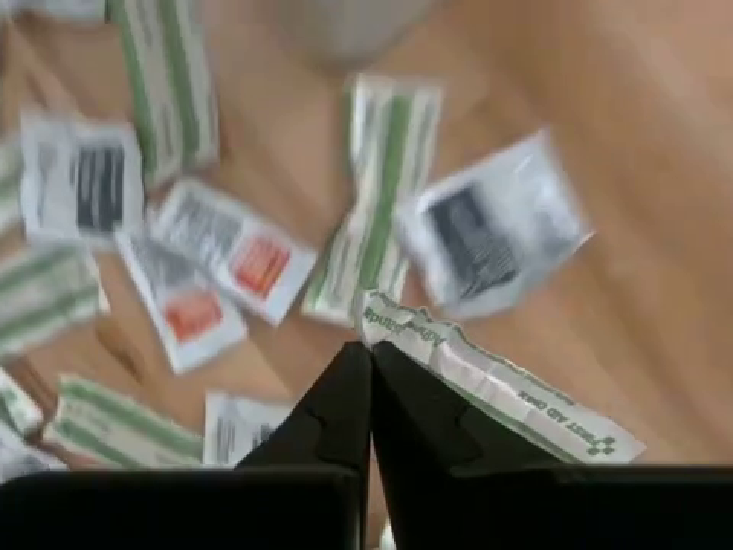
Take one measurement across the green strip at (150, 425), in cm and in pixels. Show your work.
True size ≈ 6.7 cm
Edges: (66, 385), (201, 450)
Size in the image = sqrt((201 - 66)^2 + (450 - 385)^2) = 150 px
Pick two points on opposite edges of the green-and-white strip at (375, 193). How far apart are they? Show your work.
True size ≈ 9.0 cm
Edges: (346, 326), (401, 81)
Size in the image = sqrt((401 - 346)^2 + (326 - 81)^2) = 251 px
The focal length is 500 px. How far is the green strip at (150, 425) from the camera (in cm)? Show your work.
Distance = focal length * true size / size in the image = 500 * 6.7 / 150 = 22.3 cm
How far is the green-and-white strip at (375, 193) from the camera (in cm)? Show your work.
Distance = focal length * true size / size in the image = 500 * 9.0 / 251 = 17.9 cm
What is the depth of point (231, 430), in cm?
20.1
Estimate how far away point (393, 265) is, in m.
0.181
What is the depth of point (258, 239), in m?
0.192
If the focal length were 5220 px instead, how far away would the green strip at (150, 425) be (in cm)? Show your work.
Distance = focal length * true size / size in the image = 5220 * 6.7 / 150 = 233.2 cm
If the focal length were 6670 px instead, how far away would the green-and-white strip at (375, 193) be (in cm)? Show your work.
Distance = focal length * true size / size in the image = 6670 * 9.0 / 251 = 239.2 cm
